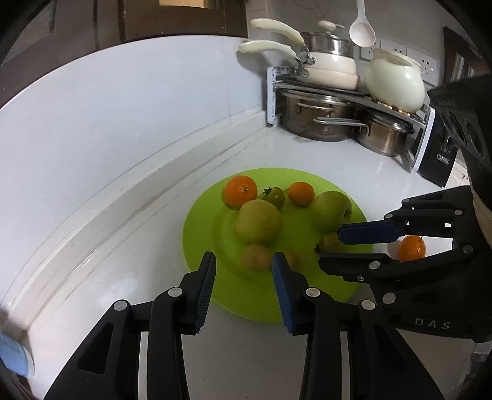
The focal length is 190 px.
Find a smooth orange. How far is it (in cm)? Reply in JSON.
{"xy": [241, 189], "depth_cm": 22.7}
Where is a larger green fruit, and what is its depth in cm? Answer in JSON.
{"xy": [258, 222], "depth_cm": 17.9}
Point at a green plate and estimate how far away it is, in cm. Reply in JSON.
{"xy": [246, 293], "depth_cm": 15.8}
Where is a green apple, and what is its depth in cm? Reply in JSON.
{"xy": [332, 207], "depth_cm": 18.4}
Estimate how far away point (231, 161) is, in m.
0.36
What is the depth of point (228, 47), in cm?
27.8
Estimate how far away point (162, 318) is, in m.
0.06
